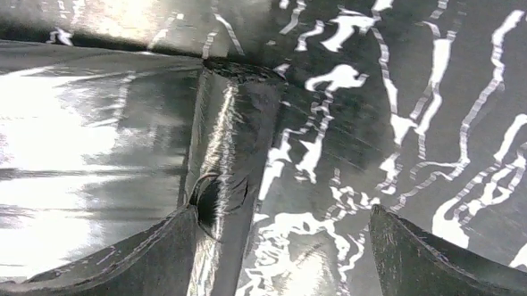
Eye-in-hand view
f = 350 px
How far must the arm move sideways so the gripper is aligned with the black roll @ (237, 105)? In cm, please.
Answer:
left: 1.6
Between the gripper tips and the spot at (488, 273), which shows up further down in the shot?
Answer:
the spot at (488, 273)
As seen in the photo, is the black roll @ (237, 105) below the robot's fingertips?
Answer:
no
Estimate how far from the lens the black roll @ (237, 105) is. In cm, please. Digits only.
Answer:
12.1
